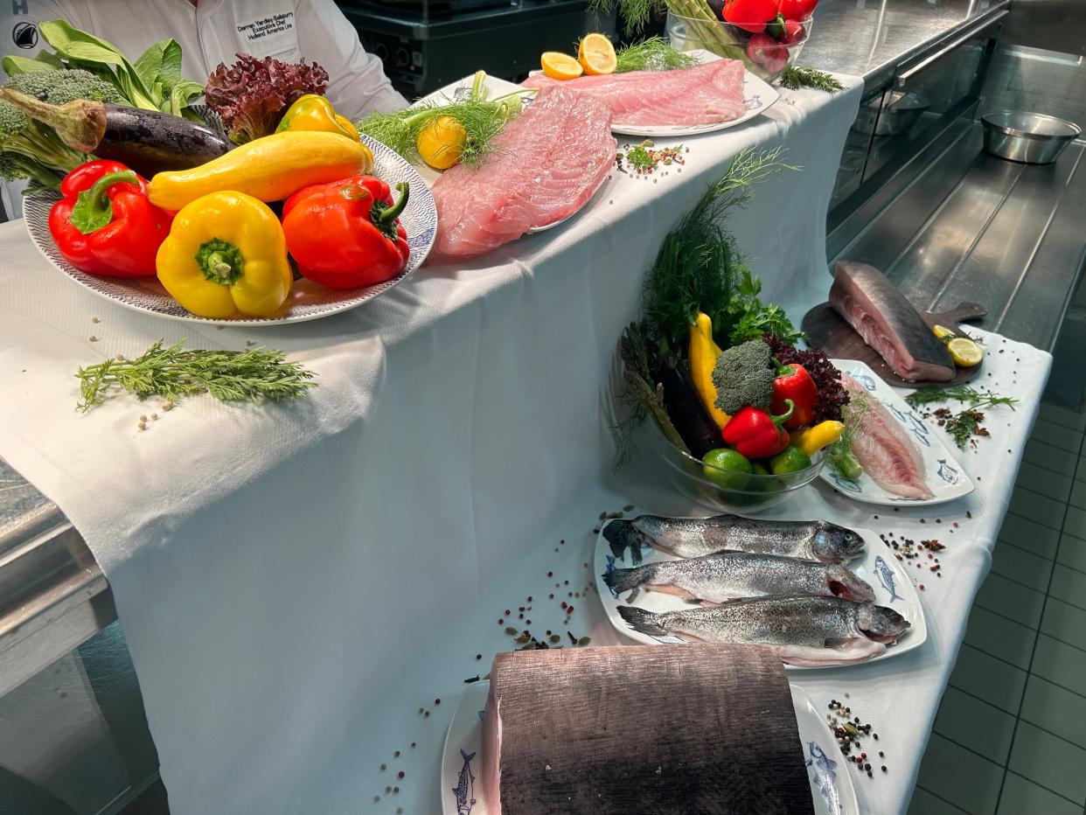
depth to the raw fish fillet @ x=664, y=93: 1568 mm
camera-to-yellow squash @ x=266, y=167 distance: 953 mm
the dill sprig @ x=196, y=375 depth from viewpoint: 897 mm
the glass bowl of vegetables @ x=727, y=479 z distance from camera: 1332 mm
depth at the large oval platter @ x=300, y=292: 983 mm
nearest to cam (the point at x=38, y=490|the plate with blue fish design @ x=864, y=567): The point at x=38, y=490
